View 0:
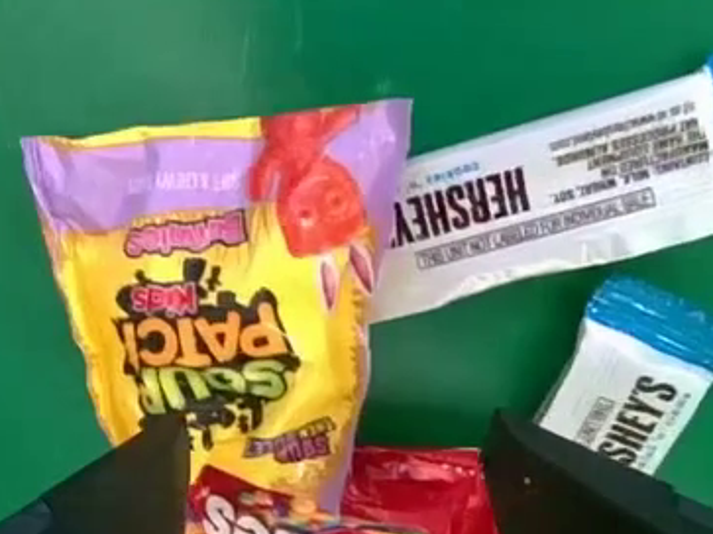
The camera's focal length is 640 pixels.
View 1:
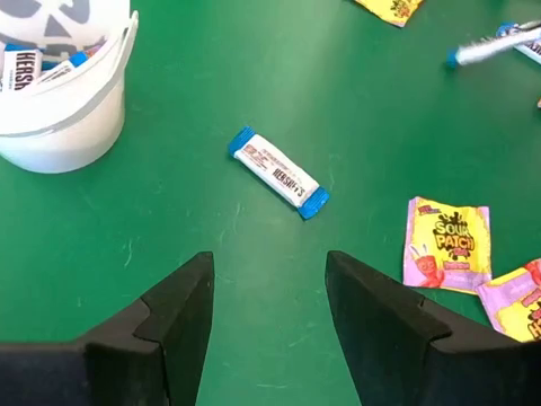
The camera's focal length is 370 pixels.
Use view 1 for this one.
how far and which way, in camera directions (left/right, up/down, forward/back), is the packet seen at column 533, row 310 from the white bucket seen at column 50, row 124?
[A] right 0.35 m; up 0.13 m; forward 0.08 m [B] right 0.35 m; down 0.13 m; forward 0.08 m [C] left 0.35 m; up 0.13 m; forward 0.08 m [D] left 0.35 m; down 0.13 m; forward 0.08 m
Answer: B
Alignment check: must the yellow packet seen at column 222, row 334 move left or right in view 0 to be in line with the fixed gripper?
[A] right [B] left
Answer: A
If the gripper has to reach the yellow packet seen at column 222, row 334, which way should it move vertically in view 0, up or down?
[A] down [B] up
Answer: B
